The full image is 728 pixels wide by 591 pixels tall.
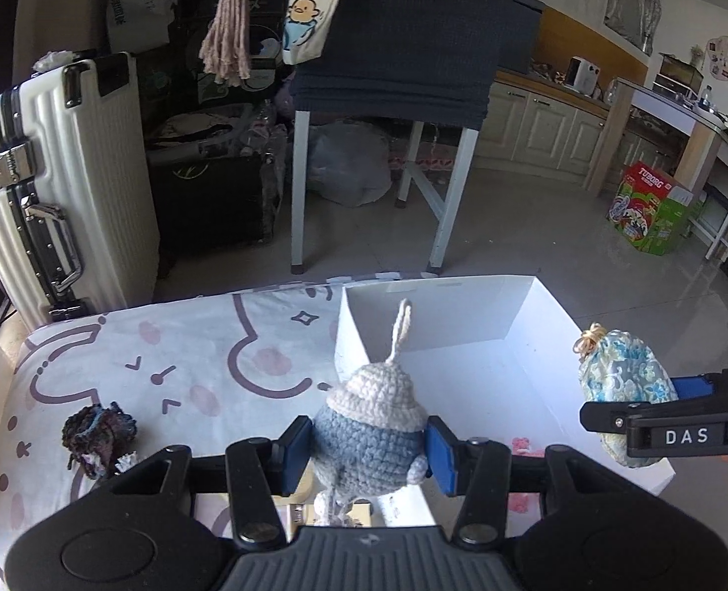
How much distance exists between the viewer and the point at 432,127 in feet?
3.988

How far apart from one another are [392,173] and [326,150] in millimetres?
246

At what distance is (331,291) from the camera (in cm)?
54.4

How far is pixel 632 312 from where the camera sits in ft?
3.074

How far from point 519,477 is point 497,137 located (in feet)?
5.739

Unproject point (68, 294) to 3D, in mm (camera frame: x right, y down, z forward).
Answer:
(-454, -17, 438)

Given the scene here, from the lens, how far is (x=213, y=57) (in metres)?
0.373

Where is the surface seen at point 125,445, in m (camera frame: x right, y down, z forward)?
(-0.252, 0.148, 0.305)

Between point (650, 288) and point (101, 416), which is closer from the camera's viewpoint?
point (101, 416)

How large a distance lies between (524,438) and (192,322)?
44.0 centimetres

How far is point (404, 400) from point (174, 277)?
809 millimetres

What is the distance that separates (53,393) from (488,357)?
1.951 feet

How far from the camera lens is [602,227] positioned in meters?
1.403

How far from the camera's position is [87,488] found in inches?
10.56

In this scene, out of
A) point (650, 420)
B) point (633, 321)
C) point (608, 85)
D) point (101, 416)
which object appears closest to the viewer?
point (650, 420)

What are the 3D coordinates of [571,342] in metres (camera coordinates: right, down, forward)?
(0.247, 0.051, 0.390)

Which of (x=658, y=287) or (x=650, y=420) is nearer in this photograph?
(x=650, y=420)

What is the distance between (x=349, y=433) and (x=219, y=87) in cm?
124.6

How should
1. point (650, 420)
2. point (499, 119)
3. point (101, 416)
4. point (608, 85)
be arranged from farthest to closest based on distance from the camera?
point (608, 85)
point (499, 119)
point (101, 416)
point (650, 420)

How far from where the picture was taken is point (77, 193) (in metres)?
0.364

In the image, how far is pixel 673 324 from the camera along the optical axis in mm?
934

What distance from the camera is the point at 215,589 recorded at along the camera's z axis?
4.0 cm

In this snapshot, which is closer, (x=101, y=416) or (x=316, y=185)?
(x=101, y=416)
